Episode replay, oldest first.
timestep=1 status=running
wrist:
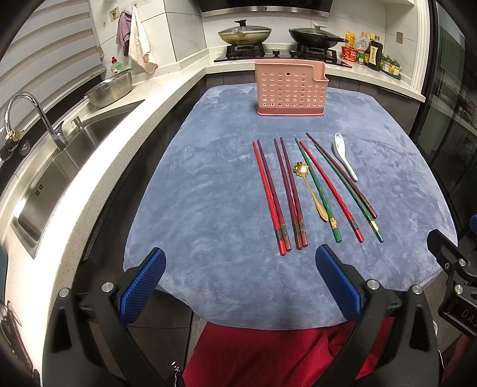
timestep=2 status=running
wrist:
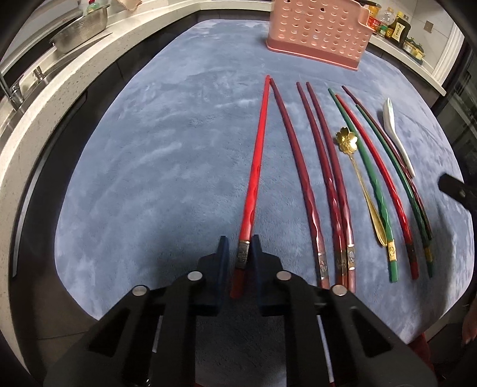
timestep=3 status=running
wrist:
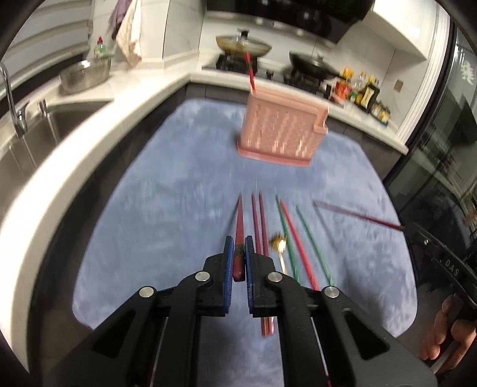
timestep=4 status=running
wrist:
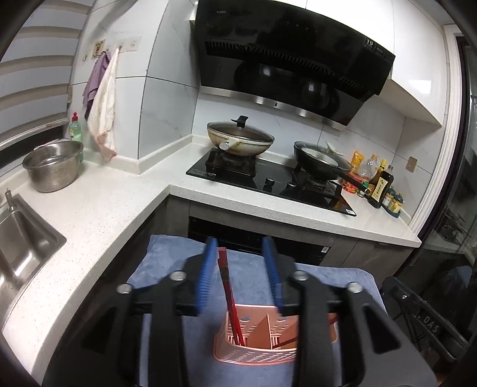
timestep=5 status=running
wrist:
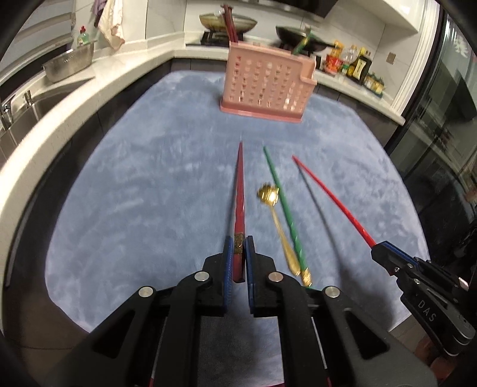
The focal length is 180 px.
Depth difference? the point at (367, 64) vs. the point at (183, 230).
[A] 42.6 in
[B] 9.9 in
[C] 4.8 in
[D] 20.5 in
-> [D]
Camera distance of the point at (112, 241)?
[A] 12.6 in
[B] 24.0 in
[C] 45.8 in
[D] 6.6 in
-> [D]
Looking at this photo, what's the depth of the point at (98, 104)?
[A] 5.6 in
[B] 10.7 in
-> [B]
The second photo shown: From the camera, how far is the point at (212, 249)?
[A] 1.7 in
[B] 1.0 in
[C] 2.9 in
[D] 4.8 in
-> [D]
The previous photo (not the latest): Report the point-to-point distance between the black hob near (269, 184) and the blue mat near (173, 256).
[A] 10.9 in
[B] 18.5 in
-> [B]
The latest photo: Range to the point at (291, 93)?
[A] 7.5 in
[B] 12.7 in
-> [B]
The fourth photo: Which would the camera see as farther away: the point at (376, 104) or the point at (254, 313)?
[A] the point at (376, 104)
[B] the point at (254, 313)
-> [A]
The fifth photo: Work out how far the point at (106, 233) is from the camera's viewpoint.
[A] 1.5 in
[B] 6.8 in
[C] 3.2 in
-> [B]
